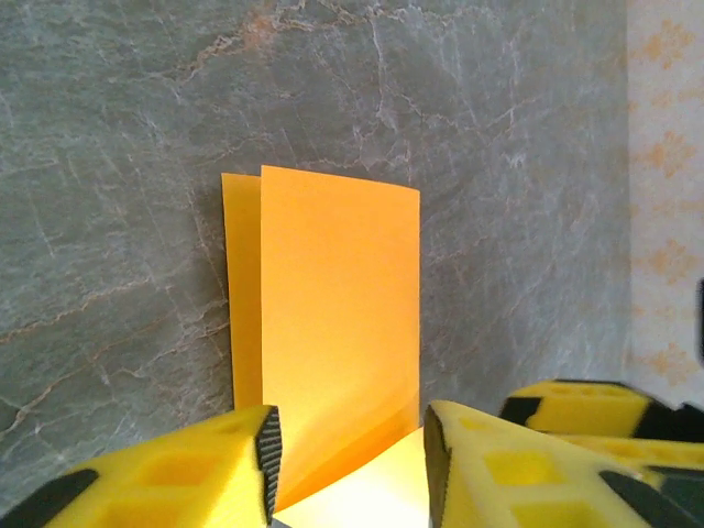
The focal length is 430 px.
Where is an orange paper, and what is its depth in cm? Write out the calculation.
Position in the image: (326, 338)
Edge pixels: (321, 175), (321, 487)
Size in the image = 487 - 175 = 312 px
Physical size ≈ 10.0 cm
Distance from the camera = focal length × physical size / size in the image = 430 × 10.0 / 312 = 13.8 cm
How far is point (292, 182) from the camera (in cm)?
13.1
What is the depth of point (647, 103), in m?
0.570
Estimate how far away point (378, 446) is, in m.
0.161
